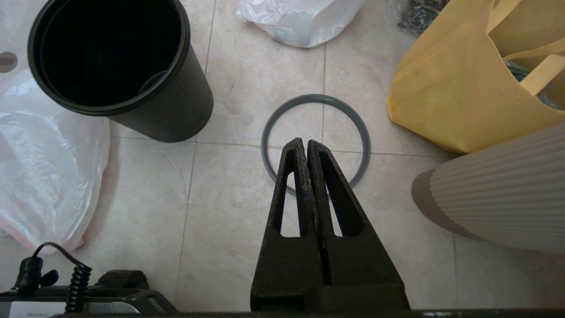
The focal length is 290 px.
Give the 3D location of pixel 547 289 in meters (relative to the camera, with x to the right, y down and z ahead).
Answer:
(0.575, 0.280, 0.609)

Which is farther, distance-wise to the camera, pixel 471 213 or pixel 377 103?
pixel 377 103

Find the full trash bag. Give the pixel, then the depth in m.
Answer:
(299,17), 0.664 m

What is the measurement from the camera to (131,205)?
0.66 meters

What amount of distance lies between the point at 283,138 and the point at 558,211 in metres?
0.49

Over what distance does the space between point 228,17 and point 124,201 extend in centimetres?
53.3

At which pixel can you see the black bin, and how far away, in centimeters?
[176,115], 54.2 centimeters

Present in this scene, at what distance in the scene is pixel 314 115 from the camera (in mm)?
695

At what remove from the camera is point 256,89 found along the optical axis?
71.2 cm

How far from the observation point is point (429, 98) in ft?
1.85

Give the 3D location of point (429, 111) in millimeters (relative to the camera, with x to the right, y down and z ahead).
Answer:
(300, -100, 575)

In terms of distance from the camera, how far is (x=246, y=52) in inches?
28.74

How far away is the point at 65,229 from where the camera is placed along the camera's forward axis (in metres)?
0.57

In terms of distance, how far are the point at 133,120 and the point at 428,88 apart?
55.8cm

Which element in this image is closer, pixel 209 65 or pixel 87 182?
pixel 87 182

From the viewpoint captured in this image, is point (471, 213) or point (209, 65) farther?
point (209, 65)

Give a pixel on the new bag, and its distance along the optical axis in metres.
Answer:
[44, 154], 0.555 metres

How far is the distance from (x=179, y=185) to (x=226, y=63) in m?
0.33

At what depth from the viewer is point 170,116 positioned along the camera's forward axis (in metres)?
0.53

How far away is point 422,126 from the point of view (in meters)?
0.60
